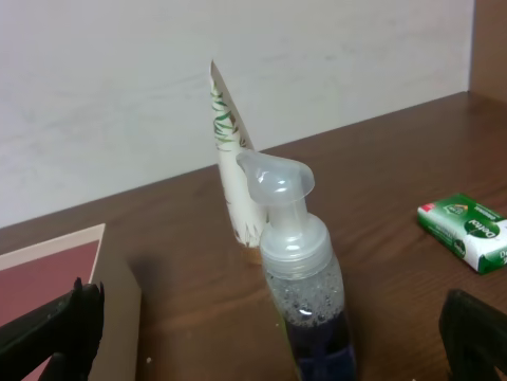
<question>tool tip to the soap box at pixel x=483, y=237, distance please
Give it in centimetres. Leave out the unit.</question>
<answer>27.7</answer>
